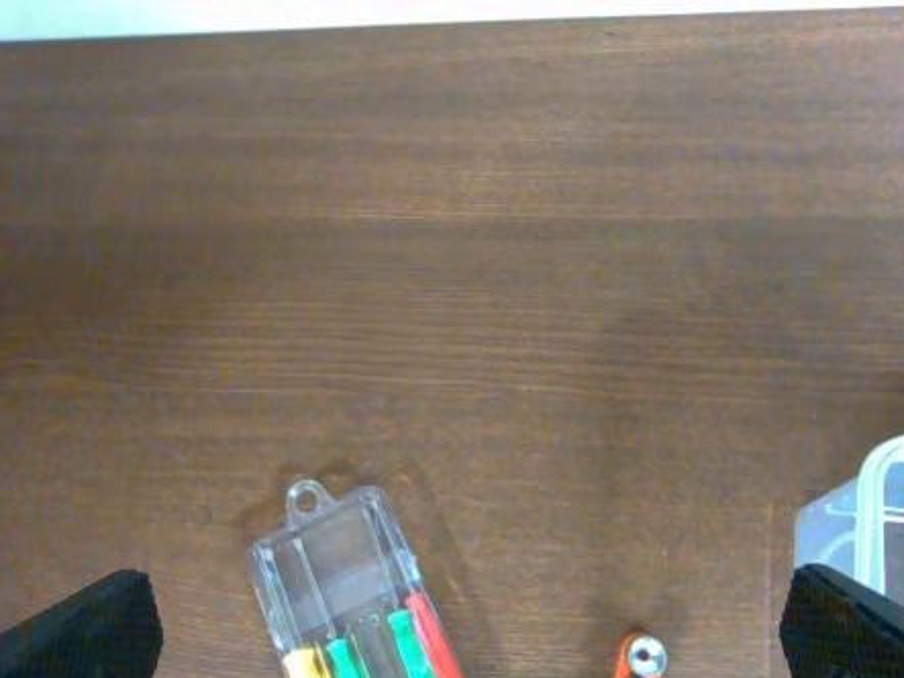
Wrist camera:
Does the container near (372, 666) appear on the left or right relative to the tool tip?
Left
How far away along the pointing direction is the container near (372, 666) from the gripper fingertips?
138 millimetres
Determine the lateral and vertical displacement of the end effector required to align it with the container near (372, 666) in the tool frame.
46 millimetres to the left and 179 millimetres down
